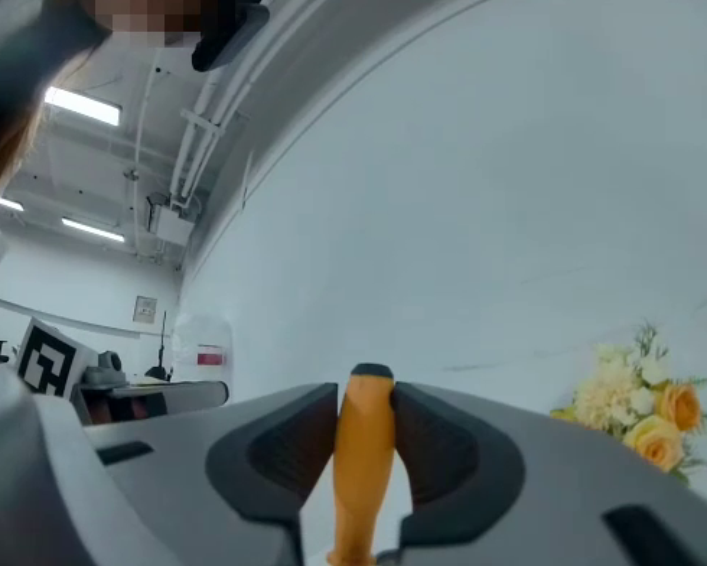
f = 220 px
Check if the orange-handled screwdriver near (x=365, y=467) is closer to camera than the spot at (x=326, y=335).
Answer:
Yep.
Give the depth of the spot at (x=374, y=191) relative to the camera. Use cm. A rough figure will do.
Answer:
Approximately 49 centimeters.
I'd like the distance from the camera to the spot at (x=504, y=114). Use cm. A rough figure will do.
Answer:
Approximately 29 centimeters.
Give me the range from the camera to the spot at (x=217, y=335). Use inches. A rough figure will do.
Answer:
Approximately 38 inches.
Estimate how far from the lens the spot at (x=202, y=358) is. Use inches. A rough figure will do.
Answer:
Approximately 35 inches.
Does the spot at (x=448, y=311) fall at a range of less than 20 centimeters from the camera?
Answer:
Nope.
